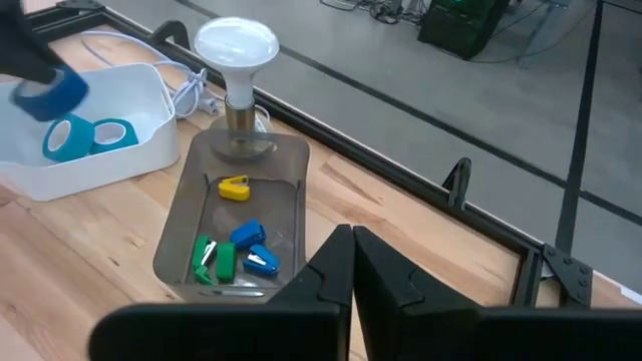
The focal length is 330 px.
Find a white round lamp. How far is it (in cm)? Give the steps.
Position in the image: (237, 45)
Endpoints: (194, 40), (257, 71)
Size in the image = √((257 − 194)² + (71 − 40)²) = 70 px
True size ≈ 7.9 cm
Distance = focal length × true size ÷ size in the image = 330 × 7.9 ÷ 70 = 37.2 cm
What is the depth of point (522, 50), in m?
2.856
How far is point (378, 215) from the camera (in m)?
0.449
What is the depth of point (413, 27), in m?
2.943
